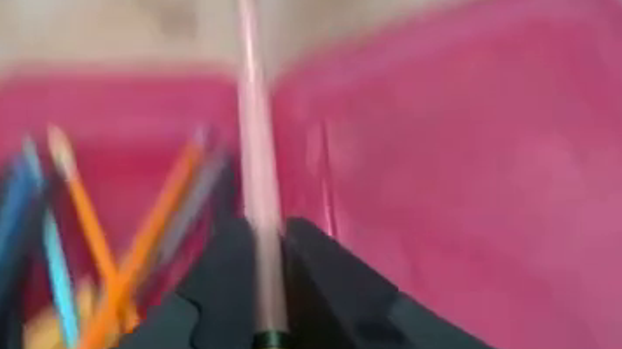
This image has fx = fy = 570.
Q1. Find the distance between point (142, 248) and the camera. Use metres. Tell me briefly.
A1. Maybe 0.219 m.

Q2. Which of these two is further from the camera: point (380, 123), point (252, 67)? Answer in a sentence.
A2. That would be point (380, 123).

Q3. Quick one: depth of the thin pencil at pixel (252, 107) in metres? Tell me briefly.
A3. Estimated at 0.119 m.

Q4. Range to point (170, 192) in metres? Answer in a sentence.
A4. That's 0.243 m.

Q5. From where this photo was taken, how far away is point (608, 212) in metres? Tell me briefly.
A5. 0.187 m or so.

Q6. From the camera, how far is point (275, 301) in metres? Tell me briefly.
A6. Looks like 0.092 m.

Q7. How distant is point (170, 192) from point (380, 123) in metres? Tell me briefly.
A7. Somewhere around 0.095 m.

